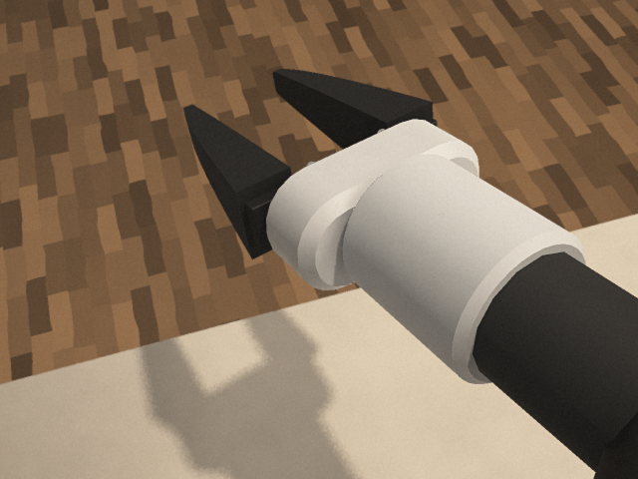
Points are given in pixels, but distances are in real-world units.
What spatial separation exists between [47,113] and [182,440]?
1317 mm

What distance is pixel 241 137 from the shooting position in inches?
12.23

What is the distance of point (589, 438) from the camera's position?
0.187 metres

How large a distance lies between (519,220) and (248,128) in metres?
1.363

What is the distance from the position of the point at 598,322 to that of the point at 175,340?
33.2 cm

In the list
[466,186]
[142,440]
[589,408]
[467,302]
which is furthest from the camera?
[142,440]

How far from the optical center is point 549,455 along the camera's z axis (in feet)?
1.400

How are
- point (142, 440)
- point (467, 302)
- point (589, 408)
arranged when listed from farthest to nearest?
point (142, 440) → point (467, 302) → point (589, 408)

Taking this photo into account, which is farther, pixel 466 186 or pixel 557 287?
pixel 466 186

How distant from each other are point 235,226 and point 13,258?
117.6 cm

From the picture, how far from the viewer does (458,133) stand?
60.34 inches

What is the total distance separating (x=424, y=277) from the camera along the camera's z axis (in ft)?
0.734

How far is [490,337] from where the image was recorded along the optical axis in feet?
0.689

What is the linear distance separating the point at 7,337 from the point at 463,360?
1188mm

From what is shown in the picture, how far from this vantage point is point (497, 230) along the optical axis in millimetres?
217

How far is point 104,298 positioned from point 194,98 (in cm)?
53.5

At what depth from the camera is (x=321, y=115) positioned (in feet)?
1.134

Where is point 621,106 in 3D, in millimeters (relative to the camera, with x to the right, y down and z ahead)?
(663, -292, 1578)

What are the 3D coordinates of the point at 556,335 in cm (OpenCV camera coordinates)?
(6.5, 2.6, 19.5)

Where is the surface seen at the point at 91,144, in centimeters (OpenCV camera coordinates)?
(-48.2, -20.1, 152.2)

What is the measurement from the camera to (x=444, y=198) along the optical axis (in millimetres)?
233

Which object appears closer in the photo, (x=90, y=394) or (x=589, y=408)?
(x=589, y=408)
